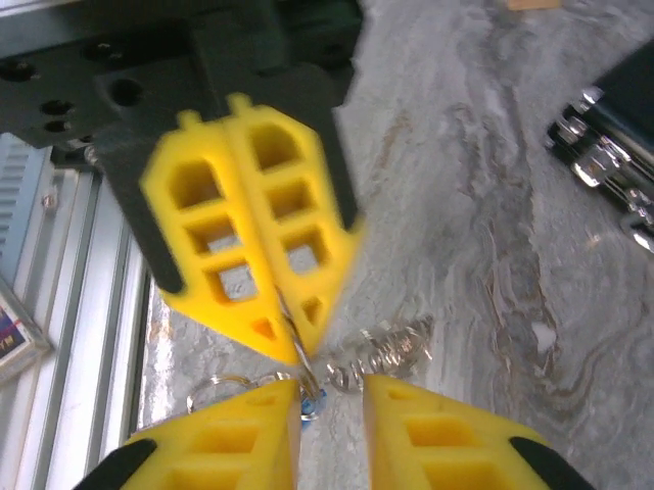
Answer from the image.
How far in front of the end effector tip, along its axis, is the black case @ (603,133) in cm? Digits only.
24.7
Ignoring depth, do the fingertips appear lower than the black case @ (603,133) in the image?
yes
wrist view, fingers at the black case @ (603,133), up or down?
up
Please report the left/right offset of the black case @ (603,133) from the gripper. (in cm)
right by 21.5
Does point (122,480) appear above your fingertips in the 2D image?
no
